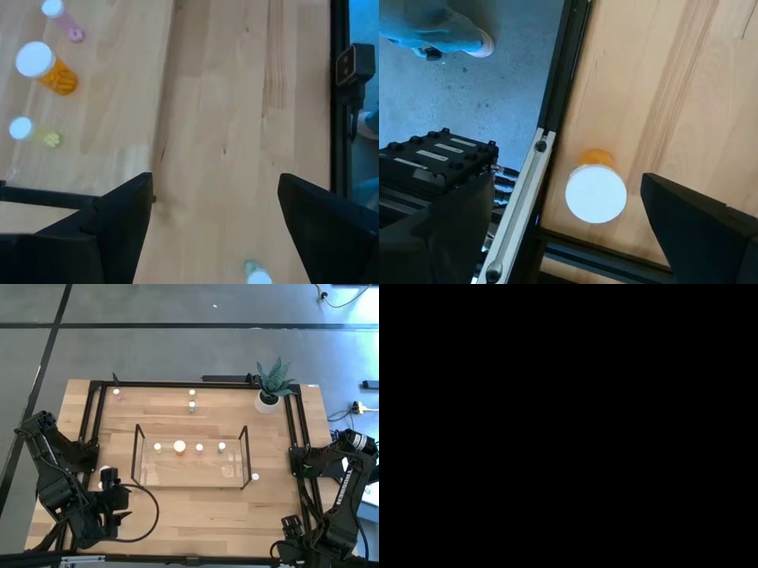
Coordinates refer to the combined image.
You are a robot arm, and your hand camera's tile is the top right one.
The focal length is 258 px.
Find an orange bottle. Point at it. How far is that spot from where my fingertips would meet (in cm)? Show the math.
Where the fingertips would meet: pixel (572, 184), depth: about 10.9 cm
Orange bottle: pixel (595, 189), depth: about 18.6 cm
Ahead = object depth - fingertip depth = 18.6 - 10.9 = 7.7 cm
Right of the fingertips: about 2.5 cm
Down from the fingertips: about 1.7 cm
Total distance = sqrt(ahead^2 + right^2 + down^2) = sqrt(7.7^2 + 2.5^2 + 1.7^2) = 8.3 cm
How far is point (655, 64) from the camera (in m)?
0.221
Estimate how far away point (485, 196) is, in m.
0.094
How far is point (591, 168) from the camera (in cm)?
18.5
